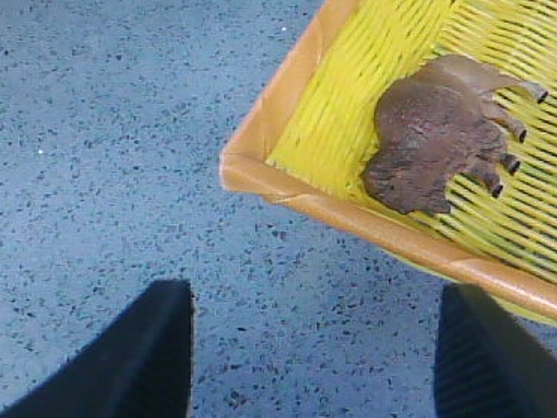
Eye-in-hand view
[INFO] larger camera distance point <23, 164> or point <280, 390>: point <23, 164>
[INFO] nearest pick (point <347, 391>, point <189, 145>): point <347, 391>
[INFO] point <189, 145> / point <23, 164> distance: 74 mm
